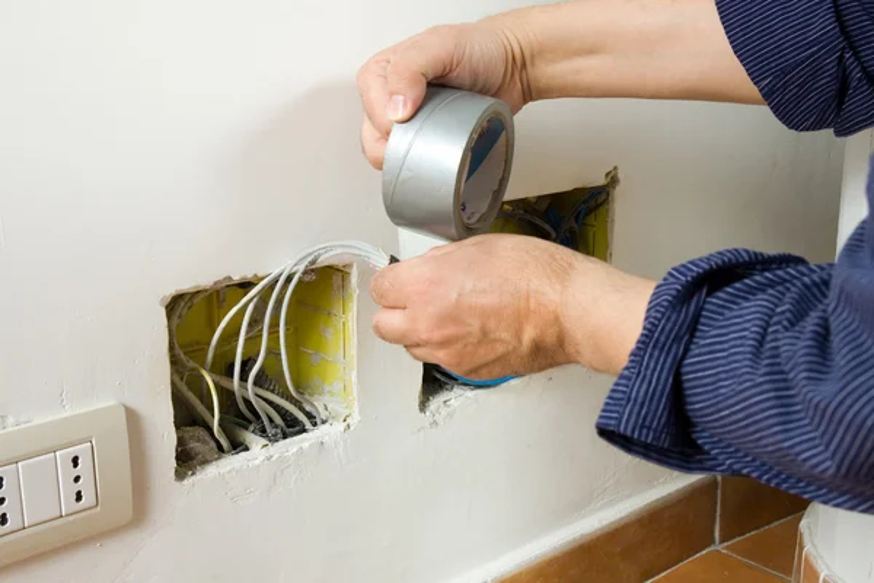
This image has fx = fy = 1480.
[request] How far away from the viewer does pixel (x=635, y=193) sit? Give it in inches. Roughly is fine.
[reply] 54 in
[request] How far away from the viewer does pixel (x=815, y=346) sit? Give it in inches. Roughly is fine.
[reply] 32 in
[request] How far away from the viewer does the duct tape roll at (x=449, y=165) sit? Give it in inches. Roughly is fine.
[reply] 38 in
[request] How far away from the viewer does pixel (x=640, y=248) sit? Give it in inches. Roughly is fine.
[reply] 56 in
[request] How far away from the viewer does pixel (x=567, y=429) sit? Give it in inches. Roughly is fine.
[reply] 55 in
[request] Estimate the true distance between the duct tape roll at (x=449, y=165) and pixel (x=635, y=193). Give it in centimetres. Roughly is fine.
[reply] 46 cm
